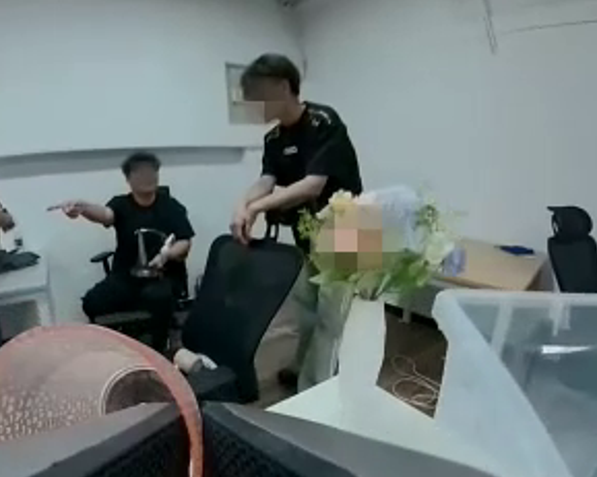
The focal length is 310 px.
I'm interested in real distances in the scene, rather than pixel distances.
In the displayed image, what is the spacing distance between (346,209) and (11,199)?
2207mm

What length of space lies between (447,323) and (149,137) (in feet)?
7.77

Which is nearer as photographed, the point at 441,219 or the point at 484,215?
the point at 441,219

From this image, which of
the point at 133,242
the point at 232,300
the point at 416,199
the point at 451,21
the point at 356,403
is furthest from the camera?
the point at 451,21

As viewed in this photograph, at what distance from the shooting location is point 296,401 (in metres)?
0.56

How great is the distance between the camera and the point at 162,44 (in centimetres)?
206.3

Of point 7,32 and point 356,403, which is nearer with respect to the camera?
point 356,403

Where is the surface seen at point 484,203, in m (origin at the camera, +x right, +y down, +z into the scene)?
(1.294, -0.241, 2.163)

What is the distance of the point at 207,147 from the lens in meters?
2.52

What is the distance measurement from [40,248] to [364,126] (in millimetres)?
2762

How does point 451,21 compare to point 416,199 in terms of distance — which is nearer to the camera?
point 416,199

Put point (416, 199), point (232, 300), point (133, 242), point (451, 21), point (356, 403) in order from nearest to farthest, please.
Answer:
point (416, 199) → point (356, 403) → point (232, 300) → point (133, 242) → point (451, 21)

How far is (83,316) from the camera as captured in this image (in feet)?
6.40

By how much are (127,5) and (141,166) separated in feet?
4.75

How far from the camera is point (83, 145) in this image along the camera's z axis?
5.849 feet

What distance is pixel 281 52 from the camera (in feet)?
9.45

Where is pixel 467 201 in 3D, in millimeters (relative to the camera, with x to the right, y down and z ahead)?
(1208, -260, 2238)

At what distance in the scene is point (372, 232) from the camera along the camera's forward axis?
445mm

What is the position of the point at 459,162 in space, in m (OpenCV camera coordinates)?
(1.161, -0.532, 2.237)

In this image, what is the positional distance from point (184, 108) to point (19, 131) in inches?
49.82

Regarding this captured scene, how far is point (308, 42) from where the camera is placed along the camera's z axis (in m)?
2.92

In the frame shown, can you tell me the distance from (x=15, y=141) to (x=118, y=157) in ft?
2.48

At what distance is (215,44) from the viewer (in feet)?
7.83
